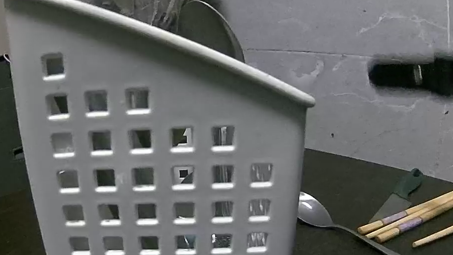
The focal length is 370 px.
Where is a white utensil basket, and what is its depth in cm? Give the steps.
Location: (164, 152)
Edges: (30, 183), (301, 177)
Size in pixels = √((301 − 30)² + (183 − 177)²) = 271 px
Real size ≈ 6.7 cm
Distance = focal length × real size / size in pixels = 370 × 6.7 / 271 = 9.1 cm
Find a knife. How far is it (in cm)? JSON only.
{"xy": [399, 201], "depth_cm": 33.3}
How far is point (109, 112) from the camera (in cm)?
8.2
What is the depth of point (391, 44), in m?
0.389
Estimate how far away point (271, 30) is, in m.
0.508
